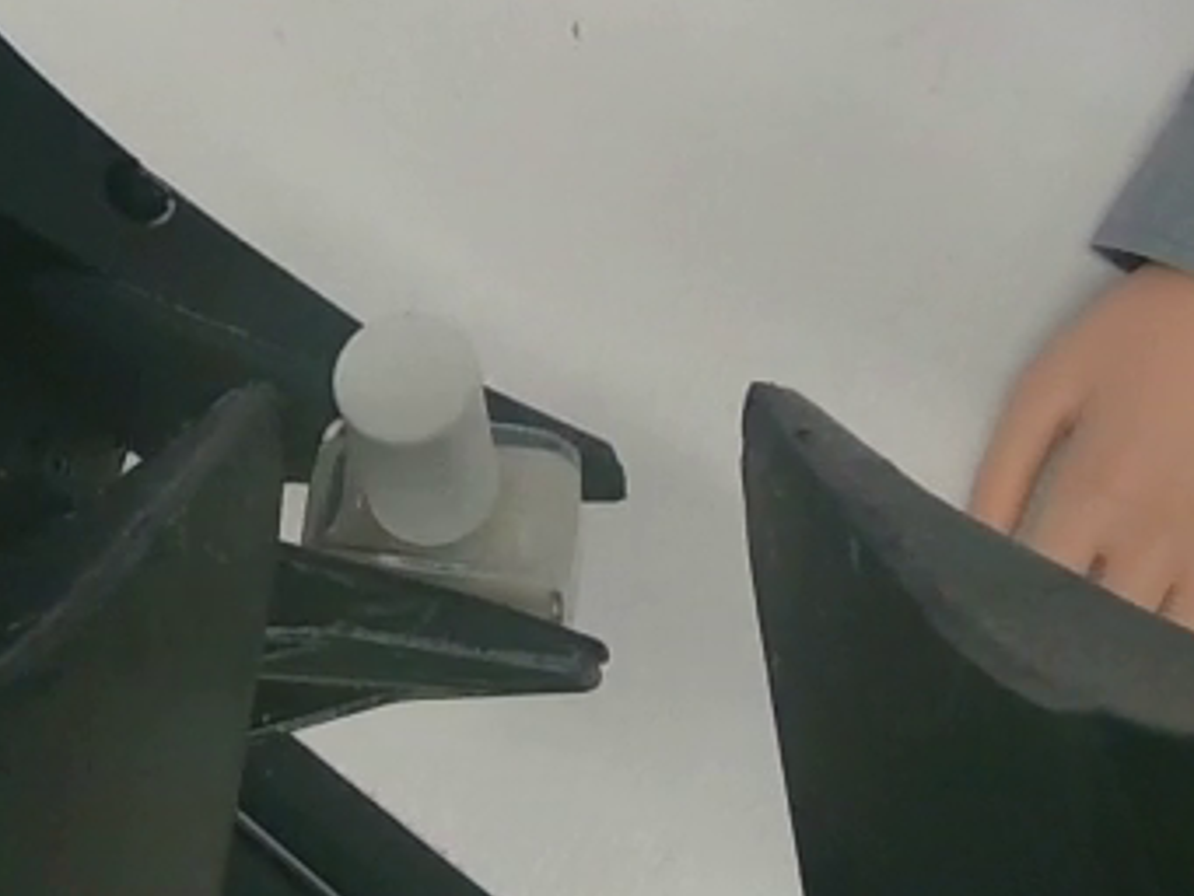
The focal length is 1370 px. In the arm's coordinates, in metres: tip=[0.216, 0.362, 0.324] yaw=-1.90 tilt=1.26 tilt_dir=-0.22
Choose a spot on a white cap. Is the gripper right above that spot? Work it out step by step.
White cap: pixel (404, 383)
Going straight down, the gripper lands at: (510, 420)
Offset right in the picture ≈ -0.008 m
Offset up in the picture ≈ 0.002 m
Picture right, in the arm's axes = (cos(yaw), sin(yaw)) = (cos(-1.90), sin(-1.90)) = (-0.323, -0.946)
Picture up, in the arm's axes = (-sin(yaw), cos(yaw)) = (0.946, -0.323)
Move = offset right * picture right + offset up * picture up = -0.008 * (-0.323, -0.946) + 0.002 * (0.946, -0.323) = (0.004, 0.007) m
Target = tip + move = (0.216, 0.362) + (0.004, 0.007) = (0.220, 0.369) m
Distance to move = sqrt(0.004^2 + 0.007^2) = 0.008 m
Lined up (within 0.02 m)? 0.008 < 0.02, so yes
